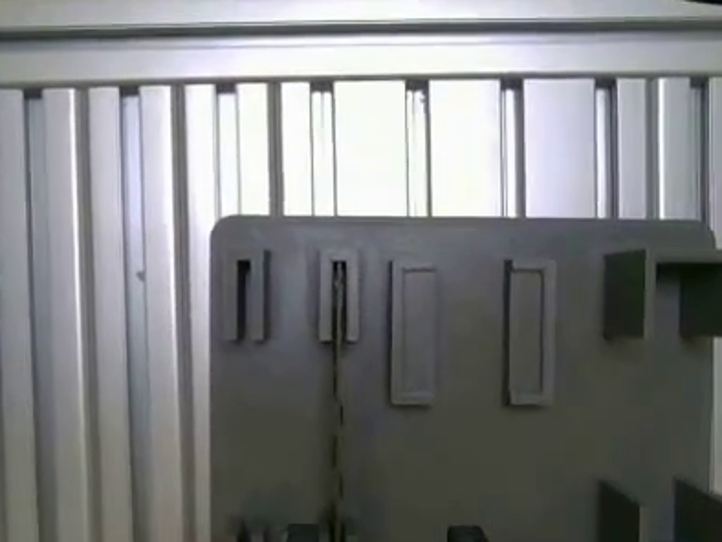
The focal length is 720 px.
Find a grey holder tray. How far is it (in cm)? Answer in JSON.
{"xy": [525, 365], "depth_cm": 28.8}
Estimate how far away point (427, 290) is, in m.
0.286
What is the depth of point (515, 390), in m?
0.287
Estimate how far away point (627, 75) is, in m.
0.302
